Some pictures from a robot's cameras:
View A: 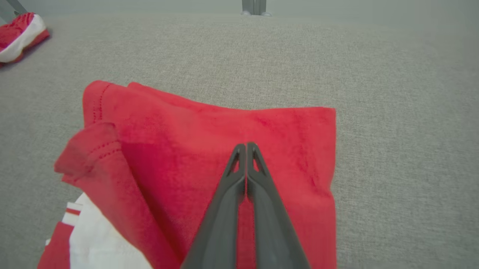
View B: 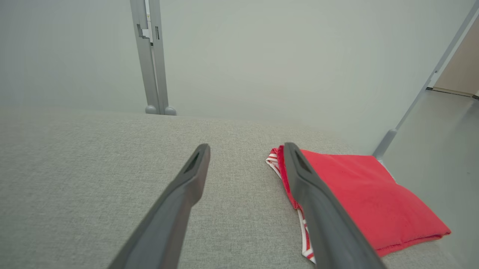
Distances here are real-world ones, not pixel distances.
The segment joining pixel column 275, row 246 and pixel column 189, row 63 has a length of 568 millimeters.
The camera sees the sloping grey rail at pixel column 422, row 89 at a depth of 686 millimeters.
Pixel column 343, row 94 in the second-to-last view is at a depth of 199 millimeters.
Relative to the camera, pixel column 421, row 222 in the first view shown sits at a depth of 136 millimeters.
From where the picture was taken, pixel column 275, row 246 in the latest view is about 191 millimeters away.
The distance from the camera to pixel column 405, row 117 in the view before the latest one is 182 millimeters.
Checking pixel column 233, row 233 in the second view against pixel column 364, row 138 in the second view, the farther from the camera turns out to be pixel column 364, row 138 in the second view.
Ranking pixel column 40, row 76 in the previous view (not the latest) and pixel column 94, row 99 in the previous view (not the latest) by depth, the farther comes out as pixel column 40, row 76 in the previous view (not the latest).
